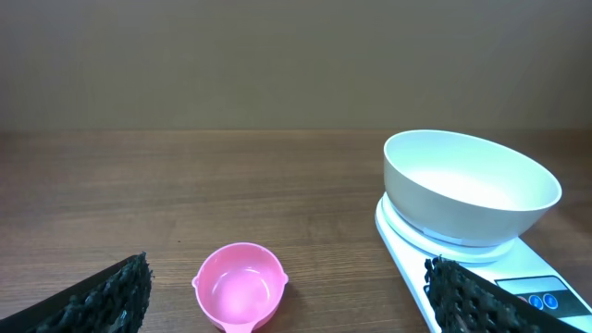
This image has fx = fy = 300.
Side offset from my fingertips to the bowl at (472,192)?
Options: right 0.218 m | left 0.218 m
right 0.218 m
If I'm the end effector, what's the offset to the pink scoop at (239,282) from my fingertips?
Options: left 0.054 m, down 0.151 m, forward 0.136 m | right 0.054 m, down 0.151 m, forward 0.136 m | right 0.054 m, up 0.151 m, forward 0.136 m | left 0.054 m, up 0.151 m, forward 0.136 m
left 0.054 m, down 0.151 m, forward 0.136 m
Give me the side offset to the scale at (506,264), measured from the fingertips.
Options: right 0.212 m | left 0.212 m
right 0.212 m
Report the distance the bowl at (472,192) lies ahead of the fingertips along the gripper's heading.
Options: 0.445 m | 0.800 m | 0.248 m | 0.138 m
0.248 m
The scale at (506,264): how far in front of the fingers, along the direction the hand points?
Options: 0.313 m | 0.077 m | 0.155 m | 0.038 m
0.155 m
